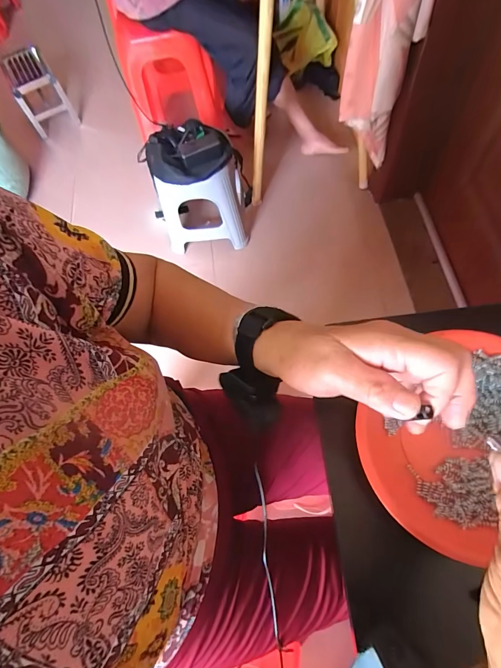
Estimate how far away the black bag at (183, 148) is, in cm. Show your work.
Opposite edges: (143, 151), (233, 151)
True size ≈ 29.1 cm
Apparent size = 233 - 143 = 90 px
Focal length ≈ 330 px
Distance from the camera = focal length · true size / apparent size = 330 · 29.1 / 90 = 106.7 cm
